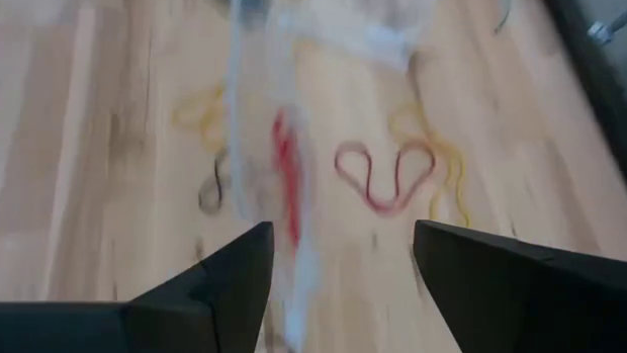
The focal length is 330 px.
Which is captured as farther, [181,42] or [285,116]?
[181,42]

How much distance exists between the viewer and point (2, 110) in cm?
31.6

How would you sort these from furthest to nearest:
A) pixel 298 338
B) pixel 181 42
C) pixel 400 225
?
pixel 181 42, pixel 400 225, pixel 298 338

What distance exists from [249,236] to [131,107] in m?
0.29

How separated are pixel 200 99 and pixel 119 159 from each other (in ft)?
0.31

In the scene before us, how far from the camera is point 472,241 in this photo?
0.268ft

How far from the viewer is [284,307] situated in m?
0.27

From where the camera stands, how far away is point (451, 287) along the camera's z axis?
3.10 inches

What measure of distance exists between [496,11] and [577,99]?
13.8 centimetres

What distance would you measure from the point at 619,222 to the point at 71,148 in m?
0.52

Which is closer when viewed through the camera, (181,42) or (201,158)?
(201,158)

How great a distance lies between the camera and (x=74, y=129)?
12.30 inches

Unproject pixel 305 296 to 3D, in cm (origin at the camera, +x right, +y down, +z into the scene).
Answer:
(-0.6, 10.0, 27.2)

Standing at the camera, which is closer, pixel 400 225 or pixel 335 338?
pixel 335 338

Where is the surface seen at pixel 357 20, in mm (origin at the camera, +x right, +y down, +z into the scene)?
(50, -178, 372)

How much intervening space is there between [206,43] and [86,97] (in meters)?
0.13

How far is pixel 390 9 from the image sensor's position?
0.38m

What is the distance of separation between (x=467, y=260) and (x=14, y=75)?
17.41 inches

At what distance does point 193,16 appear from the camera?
365 millimetres

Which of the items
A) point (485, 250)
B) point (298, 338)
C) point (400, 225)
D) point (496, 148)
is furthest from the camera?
point (496, 148)

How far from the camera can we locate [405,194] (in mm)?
306

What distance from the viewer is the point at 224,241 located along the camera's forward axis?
28.4 centimetres

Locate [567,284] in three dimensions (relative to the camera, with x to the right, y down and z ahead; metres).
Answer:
(0.044, 0.019, 0.057)
